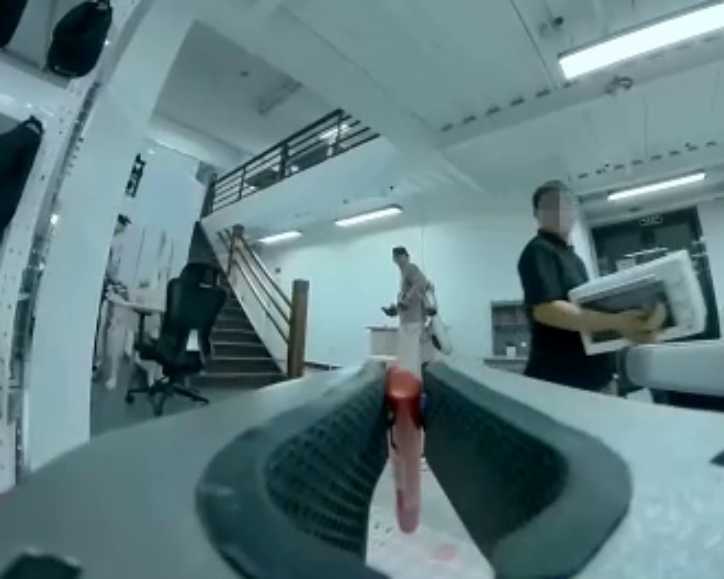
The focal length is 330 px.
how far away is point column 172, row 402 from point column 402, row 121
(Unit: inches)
The 3D distance between point column 402, row 121 and point column 172, row 402 comes to 118.9 in.
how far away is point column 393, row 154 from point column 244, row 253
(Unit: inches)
The 3D distance between point column 244, row 253 and point column 393, row 154 comes to 118.7 in.
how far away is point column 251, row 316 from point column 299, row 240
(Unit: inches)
The 3D distance between point column 299, row 240 and point column 251, row 316 comes to 70.0 in.
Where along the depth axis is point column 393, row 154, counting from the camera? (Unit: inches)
In this image, the depth of point column 393, row 154 is roughly 127.4 in.
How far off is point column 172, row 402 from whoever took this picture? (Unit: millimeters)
The range from the camera to point column 172, row 402 is 2590 mm.
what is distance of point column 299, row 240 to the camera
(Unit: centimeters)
Looking through the camera, point column 299, row 240 is about 591.4 cm away.
